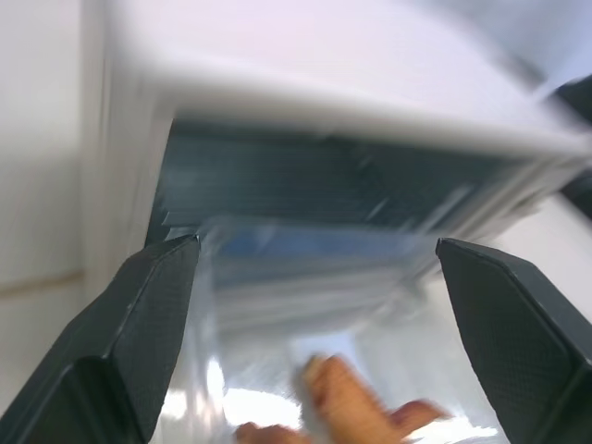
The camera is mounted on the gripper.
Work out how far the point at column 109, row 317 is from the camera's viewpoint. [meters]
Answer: 0.059 m, roughly.
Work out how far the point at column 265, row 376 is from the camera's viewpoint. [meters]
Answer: 0.215 m, roughly.
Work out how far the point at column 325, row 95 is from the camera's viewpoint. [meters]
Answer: 0.121 m, roughly.
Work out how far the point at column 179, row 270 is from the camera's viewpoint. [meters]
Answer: 0.084 m, roughly.
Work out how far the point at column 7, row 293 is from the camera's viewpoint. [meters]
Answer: 0.195 m, roughly.
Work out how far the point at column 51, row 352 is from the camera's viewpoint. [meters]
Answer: 0.057 m, roughly.
